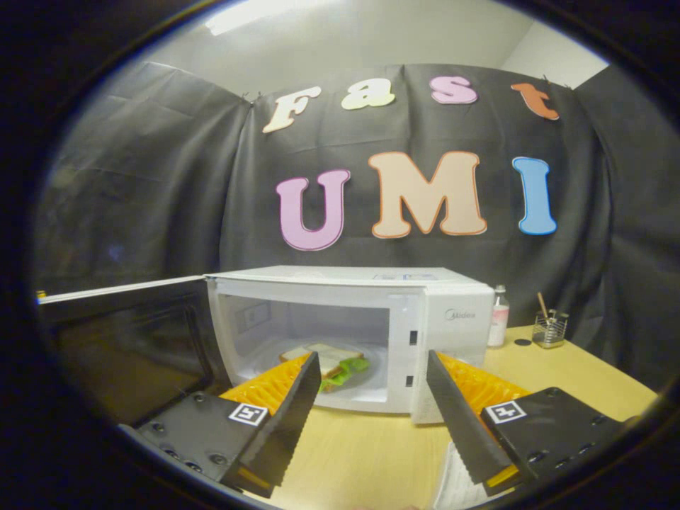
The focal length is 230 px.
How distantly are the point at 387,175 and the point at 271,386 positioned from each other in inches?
27.96

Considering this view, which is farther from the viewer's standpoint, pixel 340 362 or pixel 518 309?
pixel 518 309

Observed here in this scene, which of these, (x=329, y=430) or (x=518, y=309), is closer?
(x=329, y=430)

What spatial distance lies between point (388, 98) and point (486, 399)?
1.00 m

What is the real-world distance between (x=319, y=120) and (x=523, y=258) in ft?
3.15

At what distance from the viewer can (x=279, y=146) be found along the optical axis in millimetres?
838

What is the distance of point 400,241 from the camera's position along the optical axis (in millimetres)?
670

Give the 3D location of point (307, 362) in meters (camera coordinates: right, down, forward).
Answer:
(-0.023, 0.078, 0.133)

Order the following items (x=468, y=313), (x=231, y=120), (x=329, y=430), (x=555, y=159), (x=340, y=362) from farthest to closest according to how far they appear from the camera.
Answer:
(x=231, y=120) → (x=555, y=159) → (x=340, y=362) → (x=329, y=430) → (x=468, y=313)

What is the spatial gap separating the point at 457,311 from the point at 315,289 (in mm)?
168

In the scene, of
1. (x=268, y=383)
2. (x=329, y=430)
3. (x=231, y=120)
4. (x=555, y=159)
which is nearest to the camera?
(x=268, y=383)

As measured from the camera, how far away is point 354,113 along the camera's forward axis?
730mm

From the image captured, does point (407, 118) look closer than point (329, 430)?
No

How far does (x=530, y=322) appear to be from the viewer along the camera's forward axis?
1.771ft

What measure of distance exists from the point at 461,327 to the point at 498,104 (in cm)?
96.1

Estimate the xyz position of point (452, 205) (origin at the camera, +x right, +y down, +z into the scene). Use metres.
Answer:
(0.337, -0.174, 0.615)

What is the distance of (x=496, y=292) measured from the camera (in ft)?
1.61

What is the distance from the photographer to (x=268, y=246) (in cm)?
82.7

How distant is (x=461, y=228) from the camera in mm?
609

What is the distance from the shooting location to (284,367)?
4.91 inches

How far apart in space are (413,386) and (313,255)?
585 mm

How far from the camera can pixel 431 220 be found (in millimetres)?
636

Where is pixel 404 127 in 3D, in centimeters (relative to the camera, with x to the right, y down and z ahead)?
(20.4, -51.5, 66.2)
